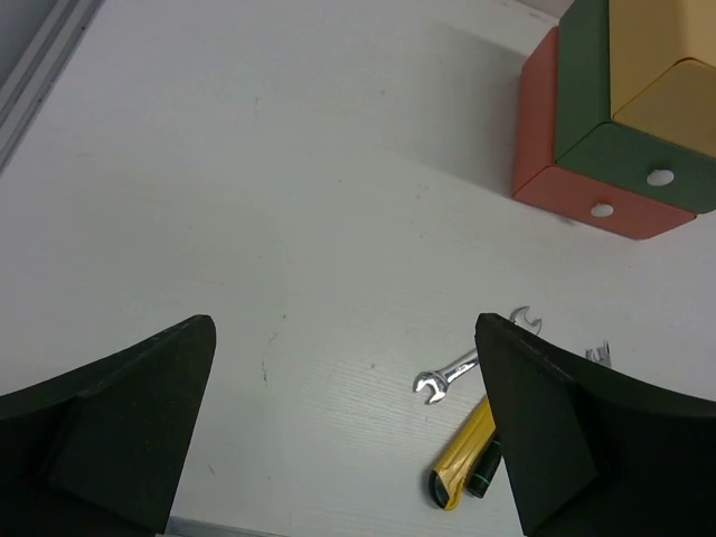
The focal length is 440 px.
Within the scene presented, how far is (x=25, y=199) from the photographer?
360 mm

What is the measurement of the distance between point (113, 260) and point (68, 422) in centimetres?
32.8

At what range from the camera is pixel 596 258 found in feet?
1.62

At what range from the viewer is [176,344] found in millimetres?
120

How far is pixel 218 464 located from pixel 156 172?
258mm

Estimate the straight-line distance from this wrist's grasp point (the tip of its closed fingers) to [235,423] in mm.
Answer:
244

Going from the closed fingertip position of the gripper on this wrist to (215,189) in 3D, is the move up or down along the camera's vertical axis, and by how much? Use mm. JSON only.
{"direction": "up", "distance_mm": 95}

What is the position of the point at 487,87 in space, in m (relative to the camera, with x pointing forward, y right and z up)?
(0.532, 0.155, 0.229)

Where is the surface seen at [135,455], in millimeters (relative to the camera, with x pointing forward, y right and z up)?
(99, -51, -41)

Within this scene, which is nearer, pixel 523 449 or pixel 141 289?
pixel 523 449

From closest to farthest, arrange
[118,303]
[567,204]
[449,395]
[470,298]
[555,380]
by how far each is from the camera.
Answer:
1. [555,380]
2. [118,303]
3. [449,395]
4. [470,298]
5. [567,204]

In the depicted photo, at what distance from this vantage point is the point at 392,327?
1.337 feet

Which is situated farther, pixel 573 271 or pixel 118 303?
pixel 573 271

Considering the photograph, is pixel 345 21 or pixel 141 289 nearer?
pixel 141 289

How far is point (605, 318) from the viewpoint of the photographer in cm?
47.3

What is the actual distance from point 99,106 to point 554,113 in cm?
44.3

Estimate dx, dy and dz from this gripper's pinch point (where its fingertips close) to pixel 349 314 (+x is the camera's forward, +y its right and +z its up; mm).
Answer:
(252, -5, -20)

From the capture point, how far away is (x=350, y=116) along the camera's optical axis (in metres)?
0.47

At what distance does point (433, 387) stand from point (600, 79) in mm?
311

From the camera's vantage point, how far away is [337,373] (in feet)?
1.25

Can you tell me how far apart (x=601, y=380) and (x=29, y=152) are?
456 mm

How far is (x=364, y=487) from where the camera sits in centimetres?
35.9

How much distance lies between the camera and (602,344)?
1.513 feet

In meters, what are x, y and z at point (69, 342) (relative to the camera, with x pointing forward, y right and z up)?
(0.337, -0.227, -0.053)

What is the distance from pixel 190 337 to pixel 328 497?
274 millimetres

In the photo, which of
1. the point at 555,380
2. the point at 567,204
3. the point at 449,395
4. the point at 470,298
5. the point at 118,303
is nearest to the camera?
the point at 555,380

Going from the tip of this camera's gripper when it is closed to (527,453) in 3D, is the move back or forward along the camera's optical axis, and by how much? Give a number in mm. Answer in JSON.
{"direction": "back", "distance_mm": 43}
